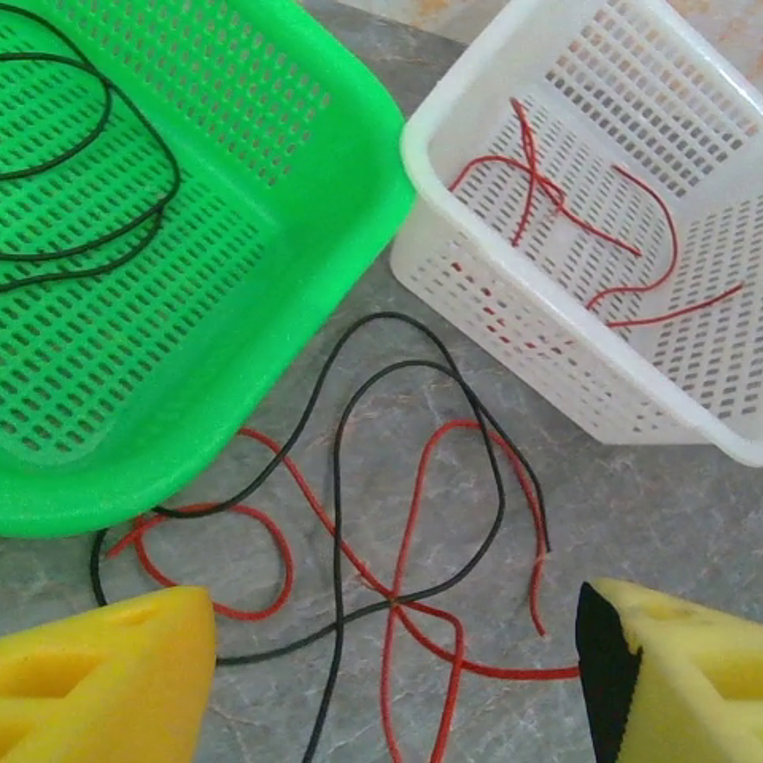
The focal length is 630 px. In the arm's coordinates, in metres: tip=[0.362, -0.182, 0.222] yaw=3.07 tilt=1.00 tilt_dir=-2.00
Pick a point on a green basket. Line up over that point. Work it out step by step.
Green basket: pixel (51, 409)
Going straight down, the gripper lands at: (157, 660)
Offset right in the picture ≈ -0.061 m
Offset up in the picture ≈ 0.099 m
Picture right, in the arm's axes = (cos(yaw), sin(yaw)) = (cos(3.07), sin(3.07)) = (-0.997, 0.072)
Picture up, in the arm's axes = (-sin(yaw), cos(yaw)) = (-0.072, -0.997)
Move = offset right · picture right + offset up · picture up = -0.061 · (-0.997, 0.072) + 0.099 · (-0.072, -0.997) = (0.054, -0.103) m
Target = tip + move = (0.362, -0.182) + (0.054, -0.103) = (0.416, -0.285) m
Distance to move = √(0.054² + (-0.103)²) = 0.116 m
Lined up before the move (within 0.02 m)? 0.116 ≥ 0.02, so no
